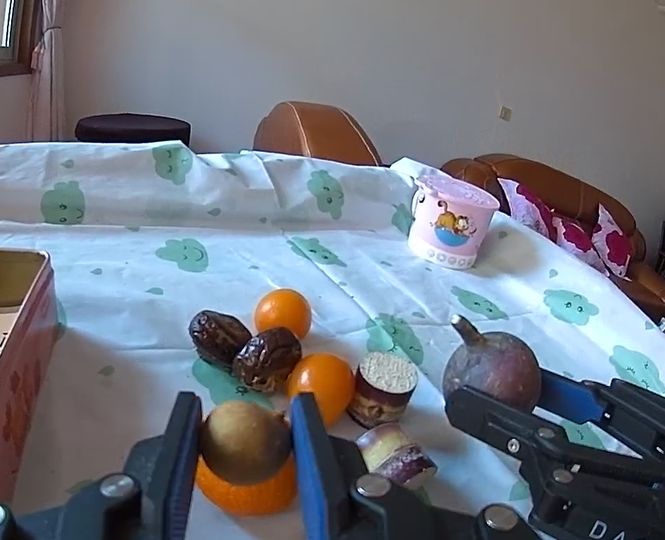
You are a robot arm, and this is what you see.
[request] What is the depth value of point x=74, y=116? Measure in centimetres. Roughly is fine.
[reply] Close to 208 centimetres.
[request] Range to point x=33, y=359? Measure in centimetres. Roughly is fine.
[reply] 16 centimetres.
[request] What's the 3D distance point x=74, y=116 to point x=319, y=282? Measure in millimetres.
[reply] I get 2462 millimetres.
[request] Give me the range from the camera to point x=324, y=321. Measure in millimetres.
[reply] It's about 298 millimetres away.
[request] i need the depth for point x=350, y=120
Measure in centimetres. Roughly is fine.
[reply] About 154 centimetres from the camera.
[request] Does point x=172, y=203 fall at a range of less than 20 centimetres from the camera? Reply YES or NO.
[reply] NO
